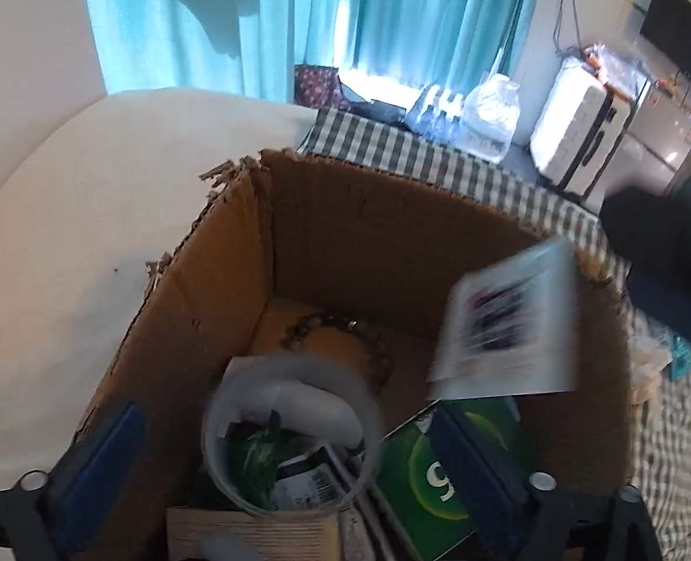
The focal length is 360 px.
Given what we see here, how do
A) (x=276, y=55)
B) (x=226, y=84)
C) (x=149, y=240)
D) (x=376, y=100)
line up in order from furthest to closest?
(x=376, y=100) > (x=276, y=55) > (x=226, y=84) > (x=149, y=240)

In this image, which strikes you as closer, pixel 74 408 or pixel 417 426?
pixel 417 426

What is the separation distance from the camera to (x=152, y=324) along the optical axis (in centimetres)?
12.5

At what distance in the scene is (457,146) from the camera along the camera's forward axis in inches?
57.17

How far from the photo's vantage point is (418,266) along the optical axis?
0.22 meters

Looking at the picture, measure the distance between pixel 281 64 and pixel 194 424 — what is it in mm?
1204

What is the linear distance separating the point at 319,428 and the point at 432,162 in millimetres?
317

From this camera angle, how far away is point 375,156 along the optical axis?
0.39 meters

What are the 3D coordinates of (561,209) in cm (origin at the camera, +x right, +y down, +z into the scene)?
(26.8, -8.9, 38.1)

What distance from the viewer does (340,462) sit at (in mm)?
189

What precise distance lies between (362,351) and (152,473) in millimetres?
177

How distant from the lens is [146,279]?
0.935ft

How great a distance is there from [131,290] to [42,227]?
0.15 meters

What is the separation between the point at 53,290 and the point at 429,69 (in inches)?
80.17

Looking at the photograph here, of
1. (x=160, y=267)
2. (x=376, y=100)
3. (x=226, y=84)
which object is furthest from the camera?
(x=376, y=100)

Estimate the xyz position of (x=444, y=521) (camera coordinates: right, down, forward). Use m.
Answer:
(0.057, 0.122, 0.152)

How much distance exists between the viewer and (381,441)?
0.17m

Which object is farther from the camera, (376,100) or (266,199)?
(376,100)

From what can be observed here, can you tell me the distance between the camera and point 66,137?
34.8 cm

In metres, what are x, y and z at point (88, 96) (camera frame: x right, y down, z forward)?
(-0.368, -0.290, 0.390)

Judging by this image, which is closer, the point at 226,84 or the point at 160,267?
the point at 160,267

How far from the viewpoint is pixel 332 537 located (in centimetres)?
15.9

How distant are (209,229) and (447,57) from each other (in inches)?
79.13
